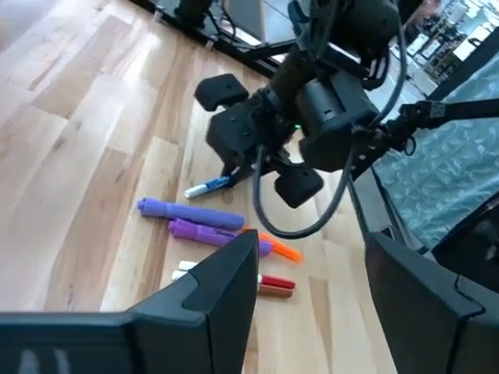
- Does the purple marker at [215, 218] lie more than 70 cm away from the gripper's fingertips in a direct line?
[1] Yes
[2] No
- [2] No
- Is the blue marker at [210, 186] to be moved right or left in the image to line up with the gripper, which stays still?
[1] right
[2] left
- [1] right
